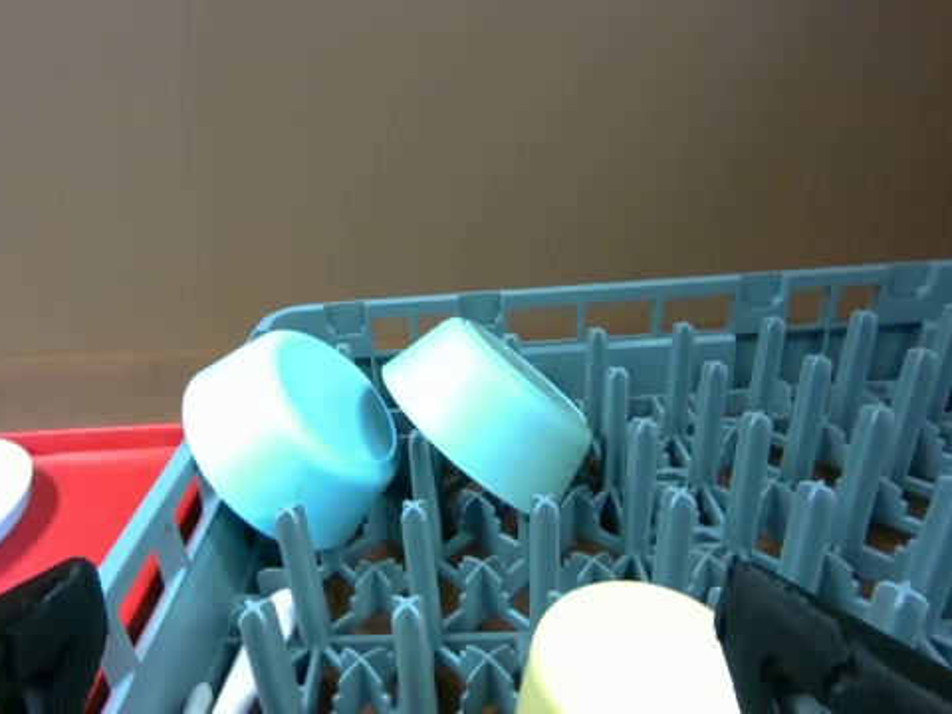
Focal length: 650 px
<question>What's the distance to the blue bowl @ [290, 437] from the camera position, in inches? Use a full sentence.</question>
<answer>In this image, the depth of the blue bowl @ [290, 437] is roughly 11.6 in.</answer>
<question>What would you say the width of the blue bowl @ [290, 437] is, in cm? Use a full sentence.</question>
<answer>For the blue bowl @ [290, 437], the width is 10.6 cm.</answer>
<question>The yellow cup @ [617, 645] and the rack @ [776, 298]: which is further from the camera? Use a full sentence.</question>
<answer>Seen from the camera, of the yellow cup @ [617, 645] and the rack @ [776, 298] the further one is the rack.</answer>
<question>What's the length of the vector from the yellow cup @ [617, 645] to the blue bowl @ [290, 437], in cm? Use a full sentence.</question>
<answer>The straight-line distance between the yellow cup @ [617, 645] and the blue bowl @ [290, 437] is 17.3 cm.</answer>
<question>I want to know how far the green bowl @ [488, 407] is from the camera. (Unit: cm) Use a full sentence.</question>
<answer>The green bowl @ [488, 407] is at a depth of 30.1 cm.</answer>
